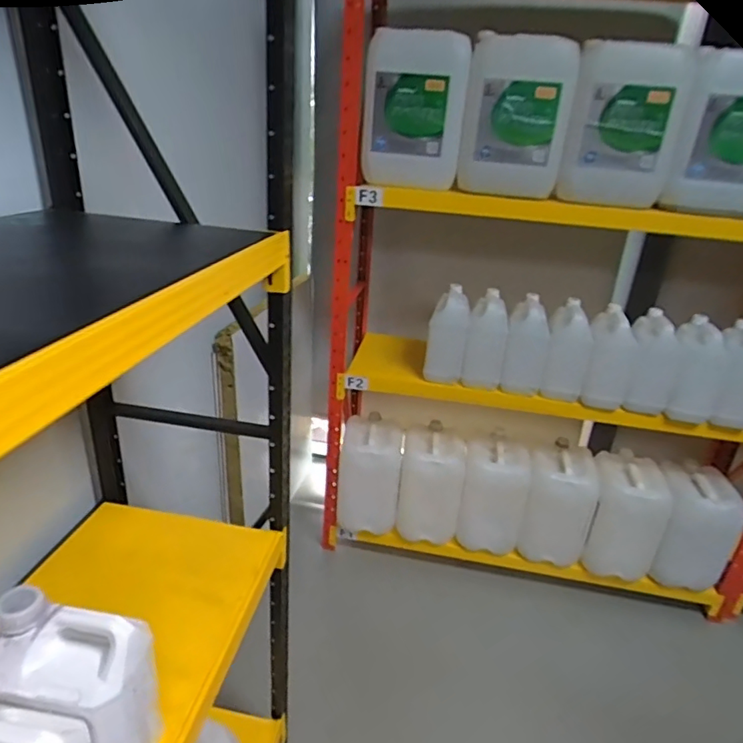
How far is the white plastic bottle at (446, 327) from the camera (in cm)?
176.3
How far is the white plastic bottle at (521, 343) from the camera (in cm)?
172.7
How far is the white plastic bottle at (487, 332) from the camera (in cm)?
175.1
